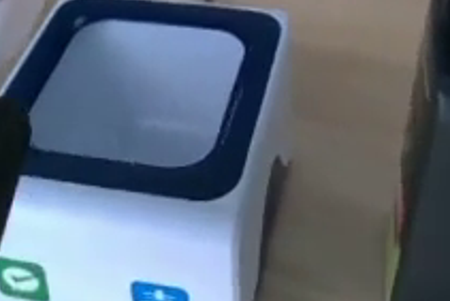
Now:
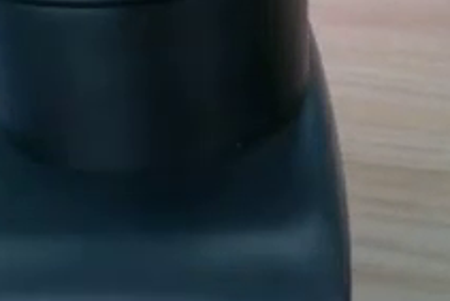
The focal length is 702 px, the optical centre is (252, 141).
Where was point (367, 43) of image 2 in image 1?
out of view
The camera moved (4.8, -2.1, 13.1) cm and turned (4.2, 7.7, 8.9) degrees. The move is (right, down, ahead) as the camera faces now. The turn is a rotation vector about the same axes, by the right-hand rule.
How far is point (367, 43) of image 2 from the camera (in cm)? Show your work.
In image 1: out of view, so can't triangulate
Estimated depth ~ 29.4 cm
